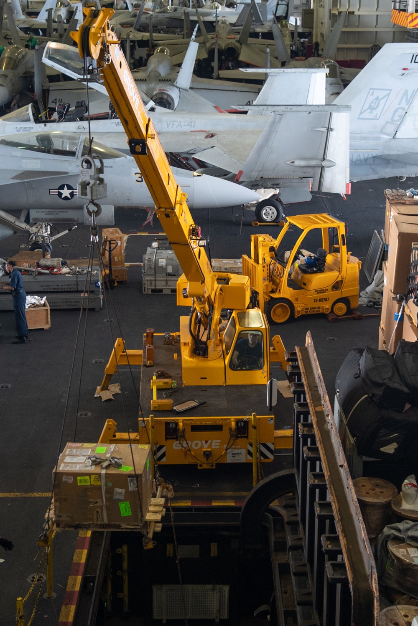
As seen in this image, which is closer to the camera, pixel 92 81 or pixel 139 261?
pixel 92 81

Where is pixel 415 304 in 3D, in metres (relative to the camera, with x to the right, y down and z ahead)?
(2.55, -0.11, 8.26)

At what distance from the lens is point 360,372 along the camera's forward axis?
20.0 feet

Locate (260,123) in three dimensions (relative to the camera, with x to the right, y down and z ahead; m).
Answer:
(1.64, -6.02, 21.28)

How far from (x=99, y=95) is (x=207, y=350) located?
20.5 meters

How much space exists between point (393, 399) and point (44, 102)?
80.8ft

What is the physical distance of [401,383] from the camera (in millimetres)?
5895

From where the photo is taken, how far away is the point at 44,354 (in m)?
12.2

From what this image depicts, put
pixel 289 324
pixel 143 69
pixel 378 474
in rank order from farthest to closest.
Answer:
pixel 143 69
pixel 289 324
pixel 378 474

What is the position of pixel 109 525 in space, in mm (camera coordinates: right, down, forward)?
(-904, 1926, 6074)

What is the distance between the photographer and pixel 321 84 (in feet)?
68.6

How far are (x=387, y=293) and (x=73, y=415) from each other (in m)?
5.08

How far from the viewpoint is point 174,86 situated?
24812 mm

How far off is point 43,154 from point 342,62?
2303 cm

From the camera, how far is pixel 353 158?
20.2m

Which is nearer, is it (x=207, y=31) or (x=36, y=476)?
(x=36, y=476)

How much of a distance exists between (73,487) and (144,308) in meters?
8.30

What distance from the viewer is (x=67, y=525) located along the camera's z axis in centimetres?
609

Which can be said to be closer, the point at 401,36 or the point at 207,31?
the point at 401,36

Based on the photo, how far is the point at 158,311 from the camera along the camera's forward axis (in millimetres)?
13961

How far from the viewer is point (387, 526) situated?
189 inches

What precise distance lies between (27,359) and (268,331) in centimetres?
500

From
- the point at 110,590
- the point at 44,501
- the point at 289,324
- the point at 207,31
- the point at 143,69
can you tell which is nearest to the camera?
the point at 110,590
